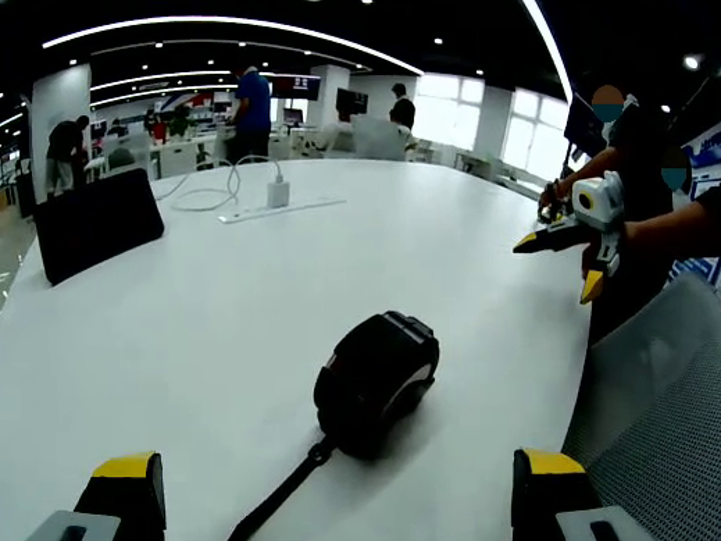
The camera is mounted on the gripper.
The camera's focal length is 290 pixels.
Compare the depth of point <436, 257> and point <361, 74>. Which is farther?
(A) point <361, 74>
(B) point <436, 257>
Answer: A
Which is nearer to us in this shot, point <270, 463> or point <431, 174>?
(A) point <270, 463>
(B) point <431, 174>
Answer: A
What is the depth value of point <517, 317>?
(A) 0.6 metres
(B) 0.4 metres
Answer: B
Hey, which is nearer the camera, point <541, 100> or point <448, 111>?
(A) point <448, 111>
(B) point <541, 100>
Answer: B
Distance from point <541, 100> to point <448, 111>?
(A) 0.6 metres
(B) 1.1 metres
(C) 1.9 metres
(D) 3.4 metres
Answer: C
Not the pixel distance, the real one: how far is point <517, 317> from point <361, 74>?
(A) 7.5 metres
(B) 5.2 metres
Answer: A
